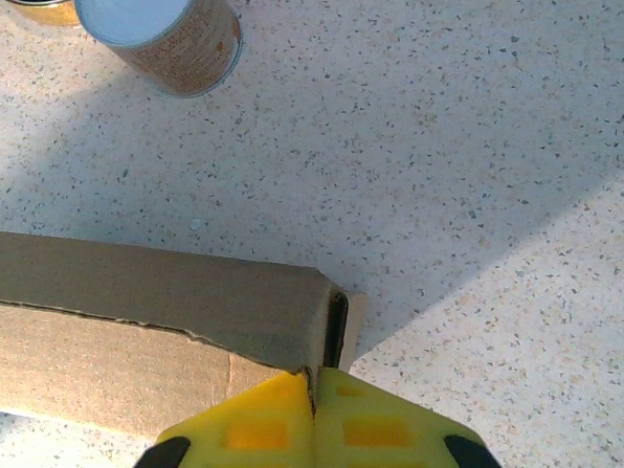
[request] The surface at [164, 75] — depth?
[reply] 24.7 cm
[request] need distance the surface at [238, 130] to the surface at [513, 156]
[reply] 16.5 cm
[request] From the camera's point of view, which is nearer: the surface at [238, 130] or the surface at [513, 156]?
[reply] the surface at [513, 156]
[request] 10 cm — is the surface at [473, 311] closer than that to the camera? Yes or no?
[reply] no
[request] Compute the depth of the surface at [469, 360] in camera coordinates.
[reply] 21.9 cm
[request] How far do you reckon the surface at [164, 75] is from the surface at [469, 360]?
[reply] 24.0 cm
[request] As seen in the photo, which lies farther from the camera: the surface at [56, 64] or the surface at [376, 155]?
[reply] the surface at [56, 64]
